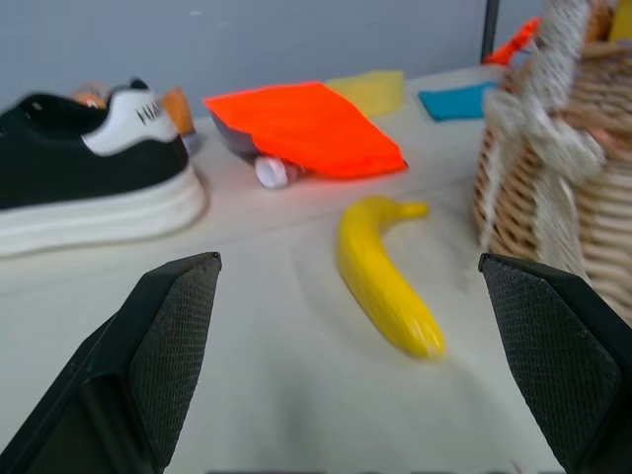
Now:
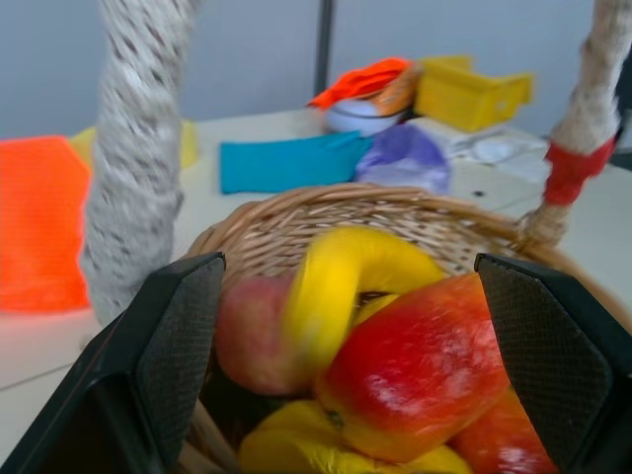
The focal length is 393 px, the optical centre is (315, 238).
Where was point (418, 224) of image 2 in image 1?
out of view
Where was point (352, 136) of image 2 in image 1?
hidden
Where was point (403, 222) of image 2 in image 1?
out of view
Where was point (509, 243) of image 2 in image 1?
out of view
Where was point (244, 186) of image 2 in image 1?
[452, 114]
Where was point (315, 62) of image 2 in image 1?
[481, 28]
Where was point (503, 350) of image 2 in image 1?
on the gripper
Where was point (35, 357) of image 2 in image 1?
[348, 203]
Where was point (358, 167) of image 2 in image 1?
hidden
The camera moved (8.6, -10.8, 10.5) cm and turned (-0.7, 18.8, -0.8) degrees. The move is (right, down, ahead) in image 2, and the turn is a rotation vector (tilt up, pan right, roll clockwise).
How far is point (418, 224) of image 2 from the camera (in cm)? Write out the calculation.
Same point in image 1: out of view, so can't triangulate
Depth by eye ~ 23.6 cm
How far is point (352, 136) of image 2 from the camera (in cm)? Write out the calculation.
Same point in image 1: hidden, so can't triangulate
Depth by eye ~ 51.7 cm
